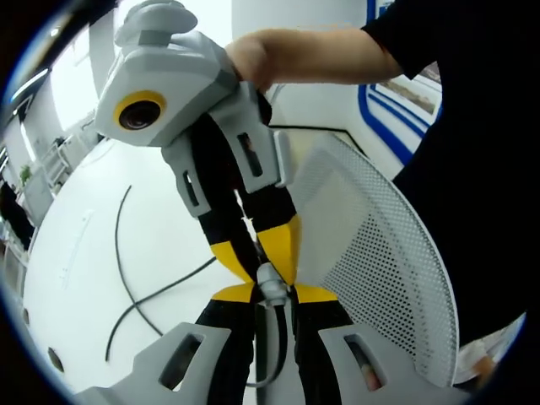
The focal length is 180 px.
lens-to-surface at column 354, row 123 distance:
79 inches.
Euclidean distance the surface at column 318, row 298 to the surface at column 408, row 116:
66 inches.
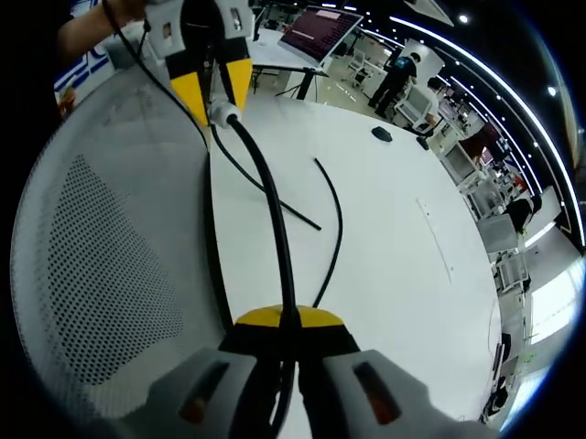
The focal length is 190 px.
lens-to-surface at column 405, row 215 distance:
18 inches.
Euclidean distance the surface at column 442, row 262 to the surface at column 384, row 90:
142 inches.
